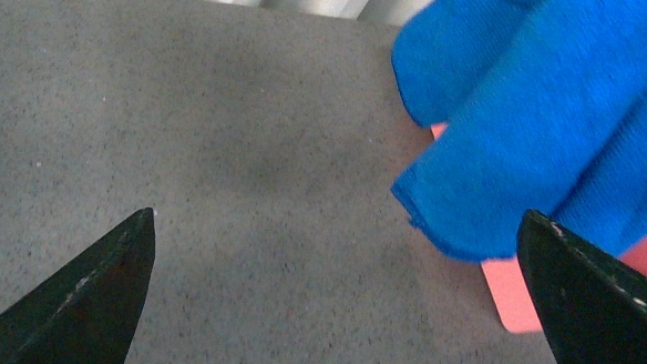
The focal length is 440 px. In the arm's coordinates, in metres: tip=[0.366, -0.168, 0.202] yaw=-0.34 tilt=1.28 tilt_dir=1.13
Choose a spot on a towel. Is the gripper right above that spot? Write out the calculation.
Towel: at (525, 140)
Going straight down, the gripper lands: below the picture
Gap right in the picture: about 0.112 m
Gap up in the picture: about 0.081 m
Picture right, in the arm's axes = (cos(yaw), sin(yaw)) = (cos(-0.34), sin(-0.34)) = (0.943, -0.333)
Picture up, in the arm's axes = (-sin(yaw), cos(yaw)) = (0.333, 0.943)
Move = gap right * picture right + gap up * picture up = 0.112 * (0.943, -0.333) + 0.081 * (0.333, 0.943) = (0.133, 0.039) m
New position = tip + move = (0.366, -0.168) + (0.133, 0.039) = (0.499, -0.129) m
Length of the move = sqrt(0.133^2 + 0.039^2) = 0.139 m
Lined up (within 0.02 m)? 0.139 >= 0.02, so no
